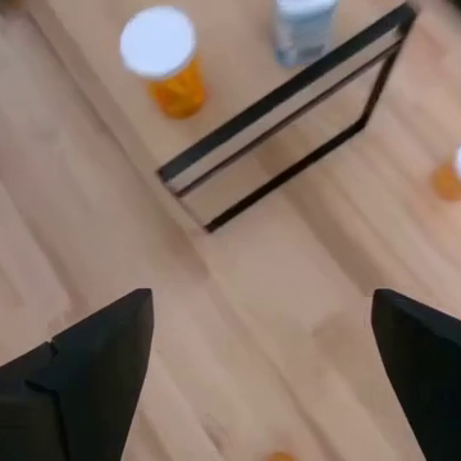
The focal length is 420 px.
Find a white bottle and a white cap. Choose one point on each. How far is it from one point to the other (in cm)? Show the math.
White bottle: at (313, 37), depth ≈ 26.2 cm
White cap: at (159, 42), depth ≈ 24.5 cm
Gap in the image plane ≈ 9.5 cm
Depth gap = 26.2 - 24.5 = 1.7 cm
Straight-line distance = √(gap in the image plane² + depth gap²) = √(9.5² + 1.7²) = 9.7 cm
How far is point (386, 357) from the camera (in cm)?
9.9
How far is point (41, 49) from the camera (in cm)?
50.4
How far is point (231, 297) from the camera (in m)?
0.426
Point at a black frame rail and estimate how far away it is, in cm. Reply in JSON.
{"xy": [395, 23], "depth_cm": 26.7}
